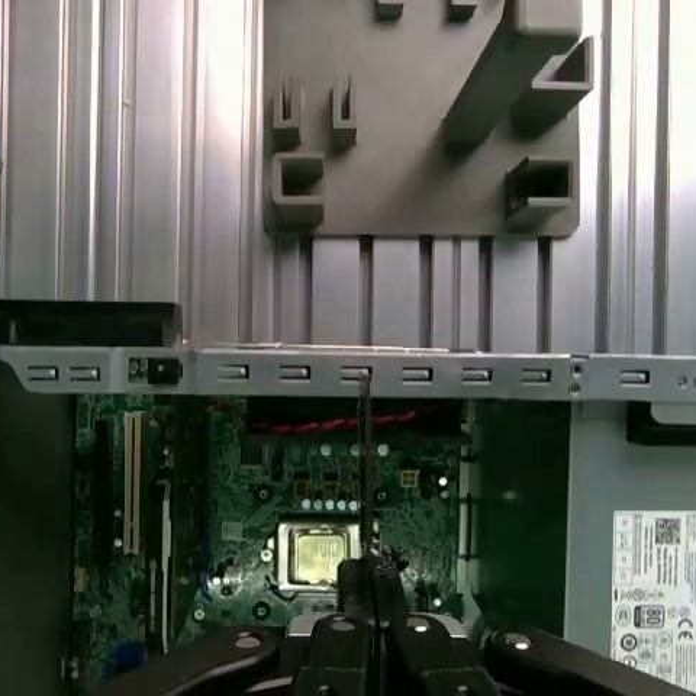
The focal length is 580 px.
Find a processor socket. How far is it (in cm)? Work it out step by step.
Location: (312, 544)
Endpoints: (317, 518), (317, 590)
Size in the image = 590 - 518 = 72 px
Real size ≈ 4.6 cm
Distance from the camera = focal length × real size / size in the image = 580 × 4.6 / 72 = 37.1 cm
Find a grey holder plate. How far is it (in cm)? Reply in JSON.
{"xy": [396, 73], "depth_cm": 37.2}
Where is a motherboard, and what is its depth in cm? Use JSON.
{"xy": [215, 518], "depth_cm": 36.4}
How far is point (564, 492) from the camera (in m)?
0.228
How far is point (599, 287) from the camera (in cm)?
38.3
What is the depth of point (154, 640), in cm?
29.4
